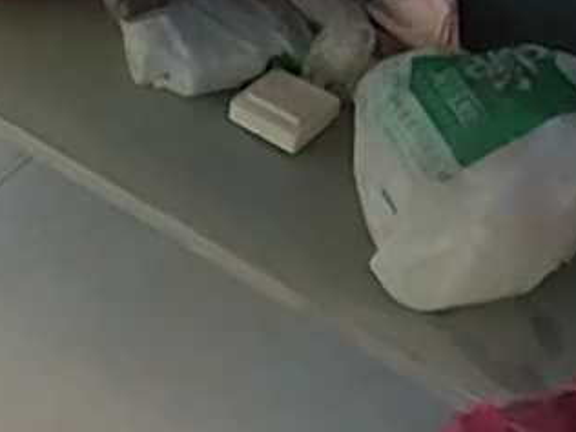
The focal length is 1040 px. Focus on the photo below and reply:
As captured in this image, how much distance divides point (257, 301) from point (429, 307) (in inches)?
7.30

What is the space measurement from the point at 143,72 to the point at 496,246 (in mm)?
468

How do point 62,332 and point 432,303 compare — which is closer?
point 432,303

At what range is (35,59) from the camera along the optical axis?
3.893ft

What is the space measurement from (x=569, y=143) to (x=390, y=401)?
1.016 feet

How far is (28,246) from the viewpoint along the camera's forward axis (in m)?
1.46

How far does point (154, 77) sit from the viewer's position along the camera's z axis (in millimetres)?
1169

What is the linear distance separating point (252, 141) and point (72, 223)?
38.1cm

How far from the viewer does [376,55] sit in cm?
114.9

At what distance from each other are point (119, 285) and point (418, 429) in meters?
0.54

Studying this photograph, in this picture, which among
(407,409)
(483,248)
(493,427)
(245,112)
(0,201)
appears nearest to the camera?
(493,427)

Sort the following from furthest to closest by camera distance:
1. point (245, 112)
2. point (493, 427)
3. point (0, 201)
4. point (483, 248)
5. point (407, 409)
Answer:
point (0, 201), point (245, 112), point (407, 409), point (483, 248), point (493, 427)

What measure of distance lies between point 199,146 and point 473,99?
12.49 inches

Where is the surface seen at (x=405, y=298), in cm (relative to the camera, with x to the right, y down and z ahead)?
(10.4, 7.3, 94.6)

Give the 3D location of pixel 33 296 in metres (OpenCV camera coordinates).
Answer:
(-0.372, 0.118, 1.502)

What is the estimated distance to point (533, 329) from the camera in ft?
3.28

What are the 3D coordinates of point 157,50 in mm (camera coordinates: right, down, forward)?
(-147, -187, 1161)

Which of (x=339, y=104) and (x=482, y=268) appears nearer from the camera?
(x=482, y=268)

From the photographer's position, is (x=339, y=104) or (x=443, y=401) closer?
(x=443, y=401)

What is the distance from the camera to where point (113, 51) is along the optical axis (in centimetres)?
118.5

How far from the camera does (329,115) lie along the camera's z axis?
1134mm

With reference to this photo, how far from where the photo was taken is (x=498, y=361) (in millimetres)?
989

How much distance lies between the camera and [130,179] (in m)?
1.08
